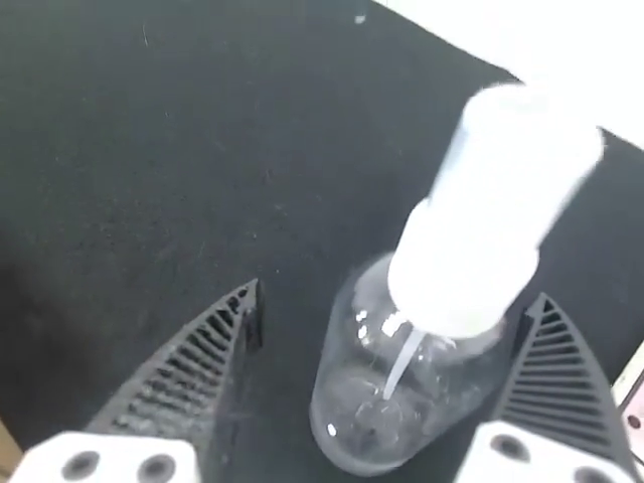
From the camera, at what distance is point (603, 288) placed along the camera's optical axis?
0.675 ft

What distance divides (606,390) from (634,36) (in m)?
0.300

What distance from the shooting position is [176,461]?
74 mm

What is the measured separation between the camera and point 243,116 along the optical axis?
25.9cm

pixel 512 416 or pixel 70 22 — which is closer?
pixel 512 416

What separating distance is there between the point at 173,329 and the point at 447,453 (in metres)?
0.113

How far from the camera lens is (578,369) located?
92 mm

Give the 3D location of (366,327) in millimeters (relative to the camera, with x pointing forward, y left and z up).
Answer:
(105, -12, -21)

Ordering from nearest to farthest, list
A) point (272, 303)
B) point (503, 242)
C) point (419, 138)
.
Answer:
point (503, 242)
point (272, 303)
point (419, 138)

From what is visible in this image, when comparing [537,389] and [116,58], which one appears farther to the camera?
[116,58]

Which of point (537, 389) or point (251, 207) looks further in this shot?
point (251, 207)

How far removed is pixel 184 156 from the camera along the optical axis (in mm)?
239

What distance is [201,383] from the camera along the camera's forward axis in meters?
0.094

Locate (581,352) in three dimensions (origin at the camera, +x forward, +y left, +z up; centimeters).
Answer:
(9.6, -5.6, -2.4)

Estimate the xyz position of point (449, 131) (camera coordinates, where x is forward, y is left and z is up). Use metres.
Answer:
(0.262, -0.077, 0.060)

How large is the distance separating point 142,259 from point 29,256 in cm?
4.9

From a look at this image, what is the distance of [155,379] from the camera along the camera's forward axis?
9.4 cm

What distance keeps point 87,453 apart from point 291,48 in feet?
0.894

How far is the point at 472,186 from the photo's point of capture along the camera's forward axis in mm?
69

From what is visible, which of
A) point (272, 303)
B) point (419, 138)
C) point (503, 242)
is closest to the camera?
point (503, 242)

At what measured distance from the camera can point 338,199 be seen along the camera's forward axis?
0.748 feet

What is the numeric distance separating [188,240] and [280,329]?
61 mm

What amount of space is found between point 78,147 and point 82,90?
4.8 cm
